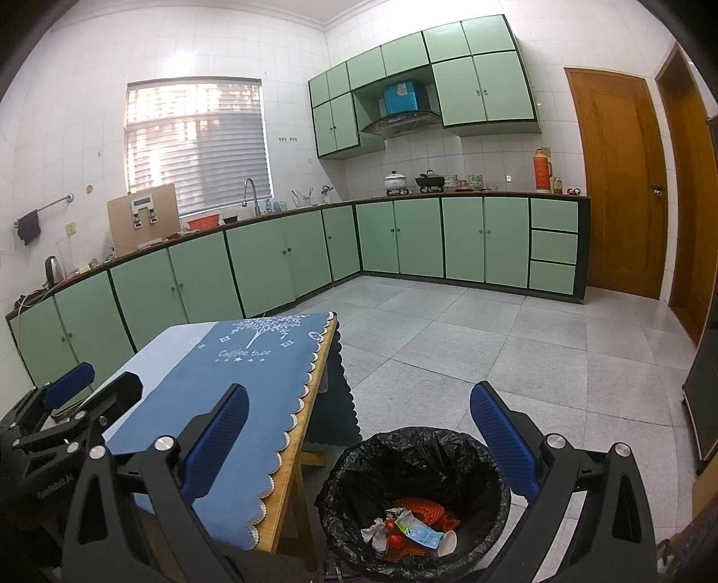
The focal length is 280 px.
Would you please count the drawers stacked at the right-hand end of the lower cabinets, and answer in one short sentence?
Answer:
There are three drawers.
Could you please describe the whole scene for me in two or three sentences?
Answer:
This is a kitchen with white tiled walls, a pale tiled floor, and green cabinets running along two sides beneath a dark countertop. There is a window with blinds on the left, a range hood above the cooking area, and brown wooden doors on the right. In the foreground, black gripper arms with blue pads frame a cloth-covered table and a bin lined with a black bag that holds some rubbish.
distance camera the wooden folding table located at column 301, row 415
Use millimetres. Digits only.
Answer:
371
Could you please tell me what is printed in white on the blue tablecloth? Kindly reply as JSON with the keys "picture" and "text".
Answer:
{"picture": "a tree", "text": "Coffee tree"}
